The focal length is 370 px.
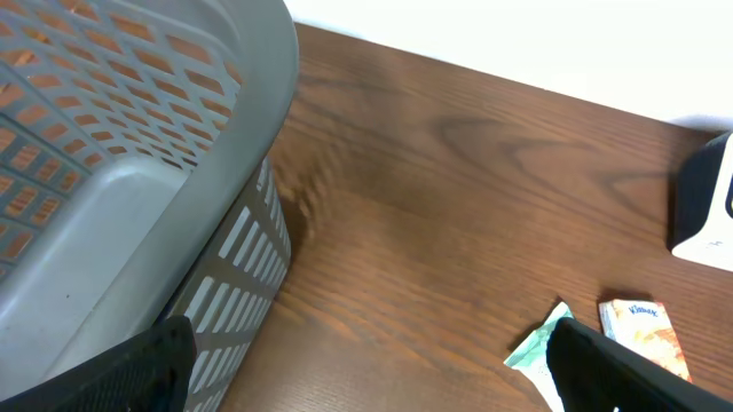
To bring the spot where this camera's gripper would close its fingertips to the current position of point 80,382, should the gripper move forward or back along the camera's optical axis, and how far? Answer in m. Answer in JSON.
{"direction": "back", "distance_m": 0.032}

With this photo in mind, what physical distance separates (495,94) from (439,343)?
0.31 m

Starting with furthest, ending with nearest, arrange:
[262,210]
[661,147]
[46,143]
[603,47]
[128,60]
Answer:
[661,147], [603,47], [46,143], [128,60], [262,210]

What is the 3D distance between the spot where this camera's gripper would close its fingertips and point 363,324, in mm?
284

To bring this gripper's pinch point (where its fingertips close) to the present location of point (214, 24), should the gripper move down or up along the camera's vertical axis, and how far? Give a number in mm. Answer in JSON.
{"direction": "up", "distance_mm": 125}

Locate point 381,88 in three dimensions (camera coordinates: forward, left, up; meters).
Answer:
(0.467, -0.017, 0.149)

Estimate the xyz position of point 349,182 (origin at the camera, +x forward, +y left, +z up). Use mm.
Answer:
(421, 20, 28)

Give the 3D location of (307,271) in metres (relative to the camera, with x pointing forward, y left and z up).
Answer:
(0.385, 0.063, -0.067)

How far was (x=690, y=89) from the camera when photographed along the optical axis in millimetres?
409

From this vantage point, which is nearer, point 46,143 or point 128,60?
point 128,60

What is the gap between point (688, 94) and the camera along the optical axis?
0.41m

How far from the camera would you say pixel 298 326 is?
36.6 cm

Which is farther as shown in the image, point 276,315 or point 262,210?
point 276,315

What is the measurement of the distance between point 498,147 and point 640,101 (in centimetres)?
18.4

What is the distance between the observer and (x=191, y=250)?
5.02 inches

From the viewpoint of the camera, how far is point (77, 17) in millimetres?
233

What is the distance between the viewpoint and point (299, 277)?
382 mm

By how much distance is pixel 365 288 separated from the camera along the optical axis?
0.38 metres

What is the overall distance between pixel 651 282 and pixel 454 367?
0.23m

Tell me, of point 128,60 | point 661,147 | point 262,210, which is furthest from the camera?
point 661,147

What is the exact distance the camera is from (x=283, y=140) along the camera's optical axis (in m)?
0.44

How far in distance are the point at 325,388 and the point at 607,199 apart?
365 millimetres

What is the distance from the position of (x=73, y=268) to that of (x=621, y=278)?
563 millimetres

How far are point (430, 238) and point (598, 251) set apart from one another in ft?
0.59

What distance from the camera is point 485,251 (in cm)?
39.4

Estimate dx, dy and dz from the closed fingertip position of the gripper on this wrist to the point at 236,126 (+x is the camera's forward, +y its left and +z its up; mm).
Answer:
(47, 49, 65)
